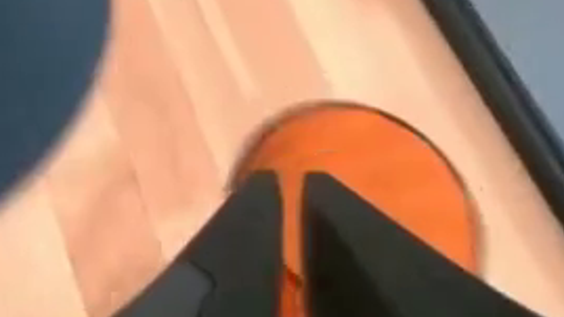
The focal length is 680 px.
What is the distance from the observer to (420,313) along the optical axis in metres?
0.067

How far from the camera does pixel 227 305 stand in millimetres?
65

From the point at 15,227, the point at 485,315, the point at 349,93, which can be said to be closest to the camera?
the point at 485,315

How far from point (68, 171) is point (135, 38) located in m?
0.099

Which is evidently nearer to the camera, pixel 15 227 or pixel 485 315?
pixel 485 315

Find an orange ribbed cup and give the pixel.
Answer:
(365, 194)

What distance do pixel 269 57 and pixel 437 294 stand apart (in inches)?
14.89

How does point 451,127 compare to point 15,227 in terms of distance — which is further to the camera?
point 451,127

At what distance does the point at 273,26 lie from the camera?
450 mm

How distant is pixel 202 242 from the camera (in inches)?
3.13

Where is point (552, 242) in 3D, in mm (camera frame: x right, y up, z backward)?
(165, -50, -435)

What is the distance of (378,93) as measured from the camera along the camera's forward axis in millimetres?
450

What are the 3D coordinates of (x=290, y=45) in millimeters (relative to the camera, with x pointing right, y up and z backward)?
(5, 76, -447)

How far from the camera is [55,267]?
0.347 meters

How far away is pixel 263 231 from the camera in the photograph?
83 mm

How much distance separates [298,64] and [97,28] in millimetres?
132

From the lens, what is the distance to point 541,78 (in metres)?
1.726

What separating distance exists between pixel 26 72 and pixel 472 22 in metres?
0.301
